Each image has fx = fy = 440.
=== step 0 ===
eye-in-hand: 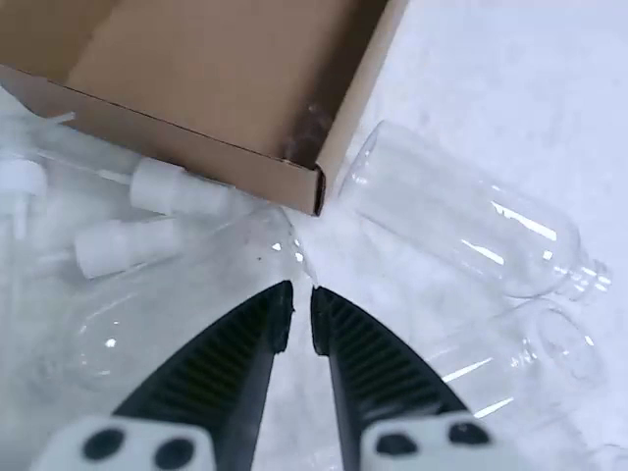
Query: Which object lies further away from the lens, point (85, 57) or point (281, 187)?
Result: point (85, 57)
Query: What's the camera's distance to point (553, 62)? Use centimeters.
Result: 24.3
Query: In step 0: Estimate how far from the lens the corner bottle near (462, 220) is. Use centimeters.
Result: 21.4
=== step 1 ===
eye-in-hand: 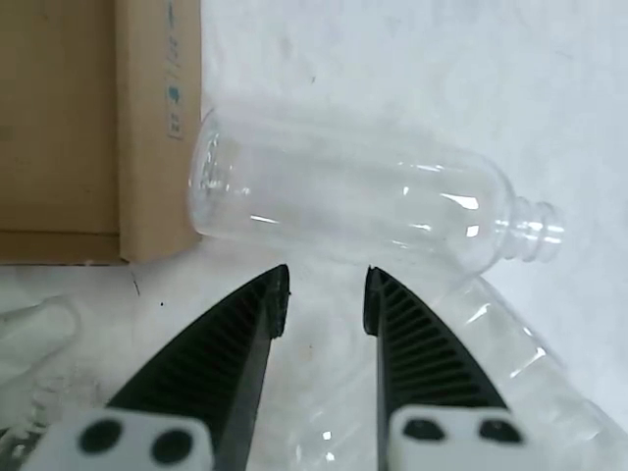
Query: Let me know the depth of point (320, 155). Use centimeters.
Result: 16.7
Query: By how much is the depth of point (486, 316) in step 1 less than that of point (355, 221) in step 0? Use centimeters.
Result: 4.9
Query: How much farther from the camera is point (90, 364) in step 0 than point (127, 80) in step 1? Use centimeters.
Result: 8.7
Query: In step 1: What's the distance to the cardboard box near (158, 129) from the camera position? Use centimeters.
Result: 12.7
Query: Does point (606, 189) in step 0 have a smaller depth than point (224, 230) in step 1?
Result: no
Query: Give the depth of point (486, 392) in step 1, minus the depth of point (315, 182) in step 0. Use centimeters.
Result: -8.7
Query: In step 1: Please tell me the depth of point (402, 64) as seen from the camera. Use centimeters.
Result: 16.1
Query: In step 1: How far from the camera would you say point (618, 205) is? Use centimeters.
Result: 15.7
